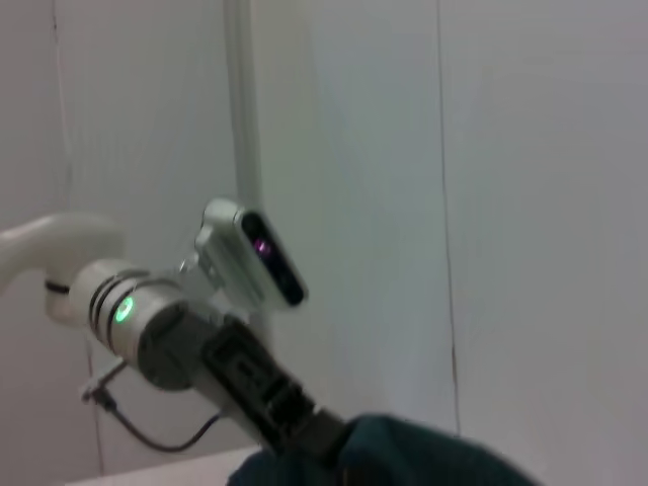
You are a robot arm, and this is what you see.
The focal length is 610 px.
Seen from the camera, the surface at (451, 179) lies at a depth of 0.6 meters.
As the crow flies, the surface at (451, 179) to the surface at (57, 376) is 1.0 meters.
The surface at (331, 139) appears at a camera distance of 0.9 meters.
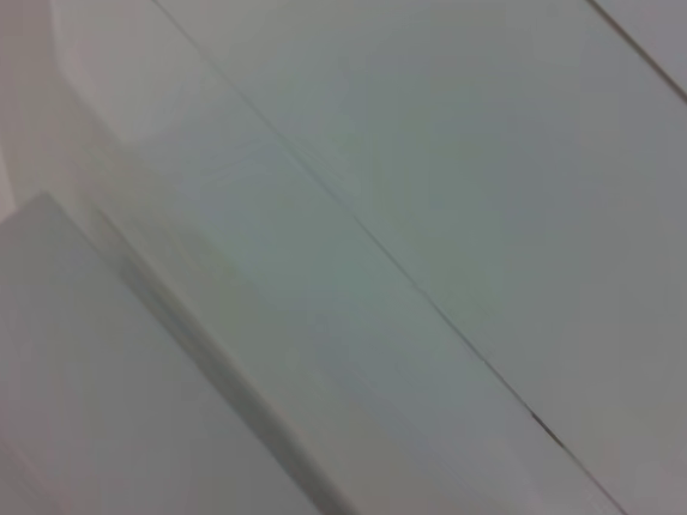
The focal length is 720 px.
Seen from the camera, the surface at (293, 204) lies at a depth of 0.8 meters.
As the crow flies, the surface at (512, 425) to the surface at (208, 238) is 0.5 meters.
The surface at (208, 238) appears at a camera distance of 1.0 meters.
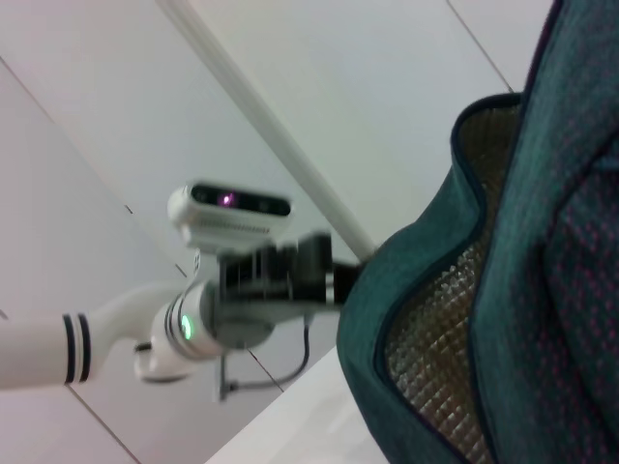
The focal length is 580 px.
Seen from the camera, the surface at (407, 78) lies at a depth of 0.8 meters.
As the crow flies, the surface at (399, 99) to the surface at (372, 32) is 0.1 meters.
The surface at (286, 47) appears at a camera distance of 1.0 meters.
